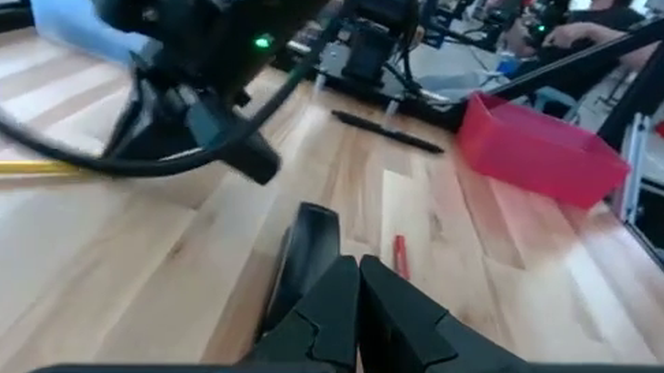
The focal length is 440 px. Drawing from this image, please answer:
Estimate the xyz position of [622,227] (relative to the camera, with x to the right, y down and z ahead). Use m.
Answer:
(0.357, 0.051, 0.547)

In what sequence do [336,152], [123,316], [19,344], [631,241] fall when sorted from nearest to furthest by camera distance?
1. [19,344]
2. [123,316]
3. [336,152]
4. [631,241]

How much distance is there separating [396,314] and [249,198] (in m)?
0.28

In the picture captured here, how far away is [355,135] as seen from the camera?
1.700 feet

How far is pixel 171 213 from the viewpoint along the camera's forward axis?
293 mm

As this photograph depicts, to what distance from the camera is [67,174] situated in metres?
0.29

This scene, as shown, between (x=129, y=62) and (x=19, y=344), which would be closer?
(x=19, y=344)

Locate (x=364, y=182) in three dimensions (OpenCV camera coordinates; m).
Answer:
(0.030, -0.004, 0.426)

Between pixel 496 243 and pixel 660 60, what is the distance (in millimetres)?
385

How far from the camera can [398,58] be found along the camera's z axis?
0.64 m

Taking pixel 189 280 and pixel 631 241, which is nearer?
pixel 189 280

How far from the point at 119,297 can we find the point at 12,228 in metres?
0.08

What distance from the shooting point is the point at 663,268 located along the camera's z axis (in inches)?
18.98

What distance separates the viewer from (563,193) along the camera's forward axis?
0.55m

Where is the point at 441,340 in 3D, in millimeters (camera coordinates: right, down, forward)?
(16, 23, 64)

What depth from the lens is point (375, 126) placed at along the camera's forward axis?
1.792 ft

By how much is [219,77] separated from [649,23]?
57.0 centimetres

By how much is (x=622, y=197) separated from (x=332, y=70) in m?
0.42

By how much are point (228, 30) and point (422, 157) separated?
0.33m

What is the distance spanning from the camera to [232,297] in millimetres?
249

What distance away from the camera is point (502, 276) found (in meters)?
0.36

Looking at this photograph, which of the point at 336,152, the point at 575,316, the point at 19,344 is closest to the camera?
the point at 19,344

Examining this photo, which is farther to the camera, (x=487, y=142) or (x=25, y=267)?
(x=487, y=142)
